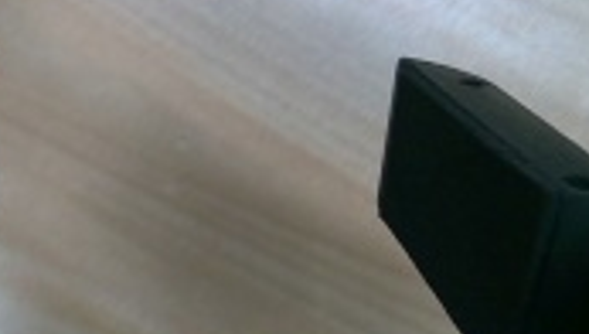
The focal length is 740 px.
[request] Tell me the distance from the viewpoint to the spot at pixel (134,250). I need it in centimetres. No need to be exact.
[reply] 13 cm
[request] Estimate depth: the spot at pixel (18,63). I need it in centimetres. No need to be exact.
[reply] 13 cm
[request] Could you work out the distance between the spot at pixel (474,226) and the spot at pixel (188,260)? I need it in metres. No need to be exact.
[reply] 0.06 m
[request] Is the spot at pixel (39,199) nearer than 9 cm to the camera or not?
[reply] no
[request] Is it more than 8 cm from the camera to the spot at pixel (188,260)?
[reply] yes
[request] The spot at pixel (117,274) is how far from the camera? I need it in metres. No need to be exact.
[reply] 0.13 m
